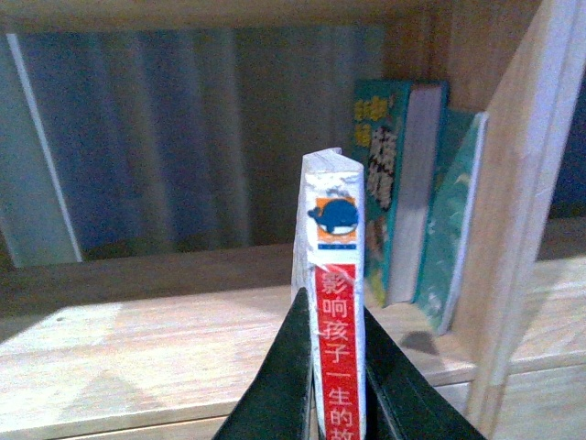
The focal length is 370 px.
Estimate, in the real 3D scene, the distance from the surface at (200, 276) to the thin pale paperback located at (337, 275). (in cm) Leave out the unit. 48.7
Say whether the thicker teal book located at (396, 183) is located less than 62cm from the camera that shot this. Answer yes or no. yes
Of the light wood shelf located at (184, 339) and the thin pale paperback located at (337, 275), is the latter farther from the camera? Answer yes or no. no
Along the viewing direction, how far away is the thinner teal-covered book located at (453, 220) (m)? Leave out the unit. 0.345
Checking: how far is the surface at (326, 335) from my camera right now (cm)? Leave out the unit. 6.5
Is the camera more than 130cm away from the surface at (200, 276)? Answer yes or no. no
